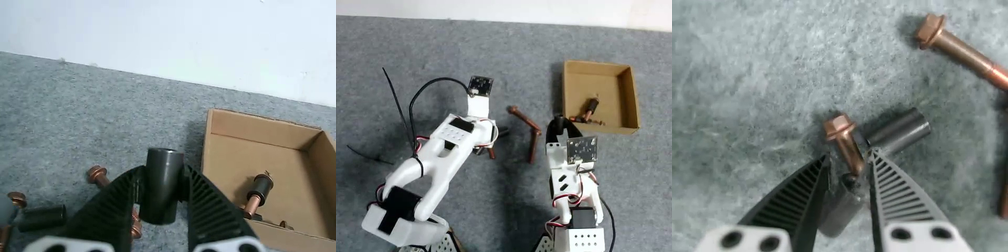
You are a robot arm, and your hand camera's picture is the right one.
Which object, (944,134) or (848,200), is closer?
(848,200)

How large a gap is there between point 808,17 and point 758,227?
11.8cm

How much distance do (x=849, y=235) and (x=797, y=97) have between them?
90mm

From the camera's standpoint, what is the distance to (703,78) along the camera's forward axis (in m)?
0.14

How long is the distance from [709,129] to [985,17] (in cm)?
18.2

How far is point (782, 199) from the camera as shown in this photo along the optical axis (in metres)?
0.10

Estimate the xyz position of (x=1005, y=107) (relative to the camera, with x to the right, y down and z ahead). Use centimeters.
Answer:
(10.3, -1.2, 14.8)

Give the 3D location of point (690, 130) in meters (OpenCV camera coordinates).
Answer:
(-0.088, 0.003, 0.140)

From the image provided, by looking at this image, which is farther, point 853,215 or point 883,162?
point 853,215

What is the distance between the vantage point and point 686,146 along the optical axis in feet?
0.46

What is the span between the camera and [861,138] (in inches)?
5.69

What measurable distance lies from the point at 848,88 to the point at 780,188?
0.237 feet

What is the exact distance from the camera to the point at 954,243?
0.221 ft

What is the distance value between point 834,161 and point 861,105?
38 millimetres

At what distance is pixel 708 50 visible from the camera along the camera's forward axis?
140mm

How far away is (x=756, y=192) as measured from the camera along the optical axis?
142 millimetres

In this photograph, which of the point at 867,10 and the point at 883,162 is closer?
the point at 883,162

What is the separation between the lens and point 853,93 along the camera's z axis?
0.14 meters

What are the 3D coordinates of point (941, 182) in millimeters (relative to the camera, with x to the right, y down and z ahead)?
(63, 35, 147)

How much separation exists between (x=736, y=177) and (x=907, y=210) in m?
0.10

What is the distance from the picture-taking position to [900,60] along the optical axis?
0.477 ft
